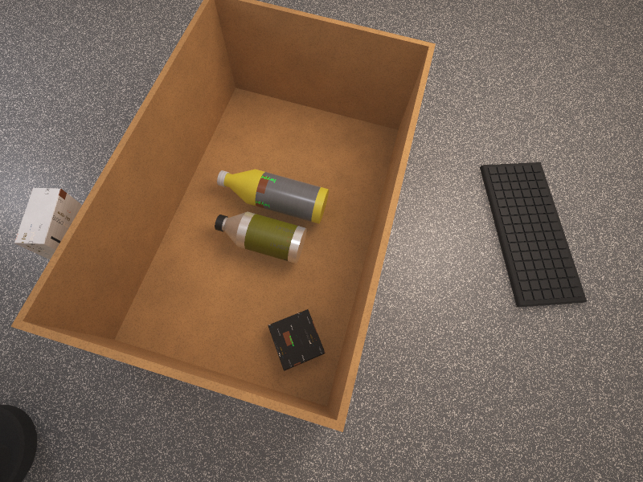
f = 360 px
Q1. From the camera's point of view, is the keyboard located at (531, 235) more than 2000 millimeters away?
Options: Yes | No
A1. No

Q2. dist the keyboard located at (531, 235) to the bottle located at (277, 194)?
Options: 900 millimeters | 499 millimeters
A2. 499 millimeters

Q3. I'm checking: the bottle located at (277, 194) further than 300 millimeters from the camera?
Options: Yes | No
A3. Yes

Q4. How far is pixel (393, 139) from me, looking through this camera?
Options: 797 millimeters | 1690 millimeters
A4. 797 millimeters

